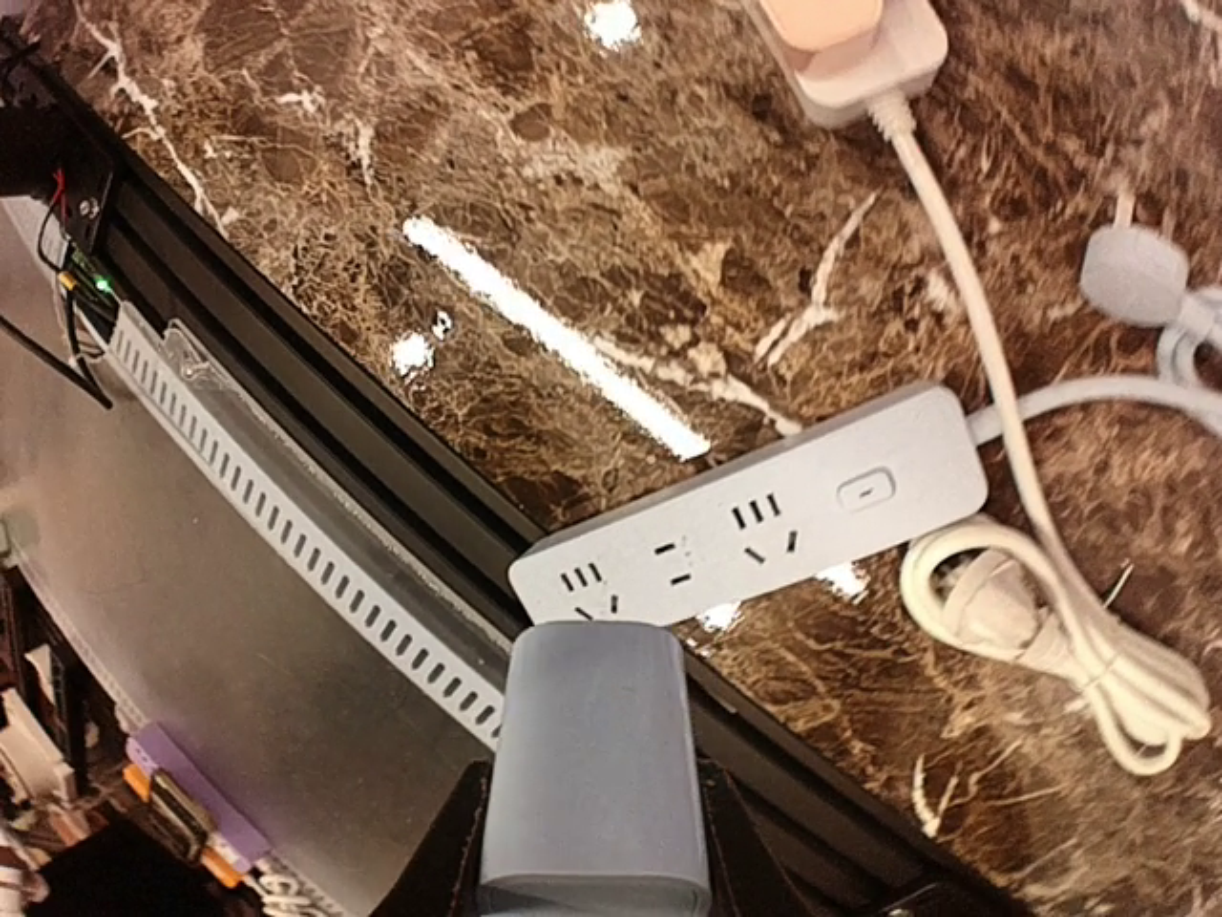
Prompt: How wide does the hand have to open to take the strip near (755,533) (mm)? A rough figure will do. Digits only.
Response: 46

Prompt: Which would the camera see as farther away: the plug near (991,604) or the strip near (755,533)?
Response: strip

